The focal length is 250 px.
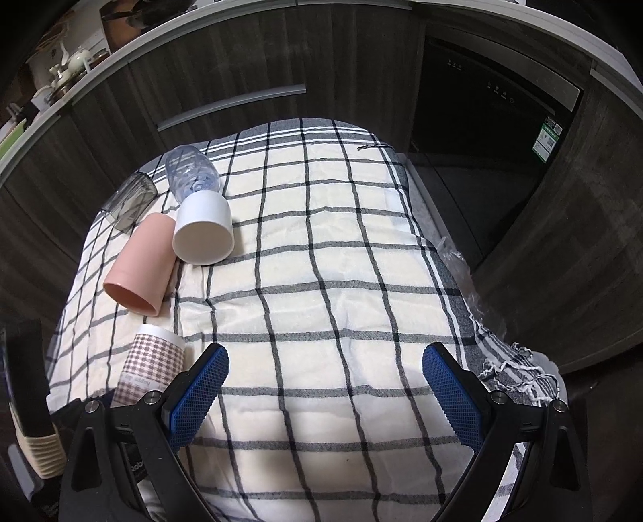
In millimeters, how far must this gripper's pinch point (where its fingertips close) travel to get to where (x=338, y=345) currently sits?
90

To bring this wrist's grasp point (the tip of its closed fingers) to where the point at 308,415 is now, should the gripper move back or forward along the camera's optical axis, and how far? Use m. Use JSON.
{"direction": "forward", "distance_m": 0.057}

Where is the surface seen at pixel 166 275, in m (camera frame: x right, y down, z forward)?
(-0.176, -0.001, 0.234)

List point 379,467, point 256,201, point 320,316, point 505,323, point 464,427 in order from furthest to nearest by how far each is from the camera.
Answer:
point 505,323 → point 256,201 → point 320,316 → point 379,467 → point 464,427

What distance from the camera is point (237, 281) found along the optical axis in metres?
0.255

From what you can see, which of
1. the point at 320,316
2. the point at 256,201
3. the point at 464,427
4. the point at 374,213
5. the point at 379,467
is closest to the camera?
the point at 464,427

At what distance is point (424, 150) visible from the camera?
783mm

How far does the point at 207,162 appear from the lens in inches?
11.15

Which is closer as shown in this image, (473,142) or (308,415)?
(308,415)

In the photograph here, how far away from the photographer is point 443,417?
0.568 feet

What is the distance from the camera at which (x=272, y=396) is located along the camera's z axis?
0.195 meters

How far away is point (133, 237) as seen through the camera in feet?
0.717

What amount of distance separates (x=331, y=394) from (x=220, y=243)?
0.613 ft

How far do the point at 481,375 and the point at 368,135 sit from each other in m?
0.395

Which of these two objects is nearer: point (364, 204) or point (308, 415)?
point (308, 415)

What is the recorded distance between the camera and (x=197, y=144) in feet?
1.371

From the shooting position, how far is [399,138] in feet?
2.931

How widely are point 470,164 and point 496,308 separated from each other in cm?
39.0

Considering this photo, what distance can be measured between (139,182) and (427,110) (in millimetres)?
865

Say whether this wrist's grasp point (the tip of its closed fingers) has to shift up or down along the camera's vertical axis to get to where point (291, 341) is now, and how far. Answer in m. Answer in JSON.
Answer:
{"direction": "down", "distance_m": 0.023}

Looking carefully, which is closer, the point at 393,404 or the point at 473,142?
the point at 393,404

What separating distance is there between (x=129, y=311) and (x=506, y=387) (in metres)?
0.412

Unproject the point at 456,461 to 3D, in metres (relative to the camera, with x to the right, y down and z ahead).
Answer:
(0.117, 0.165, 0.150)

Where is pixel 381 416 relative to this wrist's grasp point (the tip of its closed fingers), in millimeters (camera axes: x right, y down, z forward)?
(46, 81, 51)

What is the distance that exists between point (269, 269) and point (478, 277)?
60.6 centimetres

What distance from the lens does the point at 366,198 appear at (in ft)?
0.985

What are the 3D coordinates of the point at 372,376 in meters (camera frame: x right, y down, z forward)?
(0.041, 0.086, 0.198)
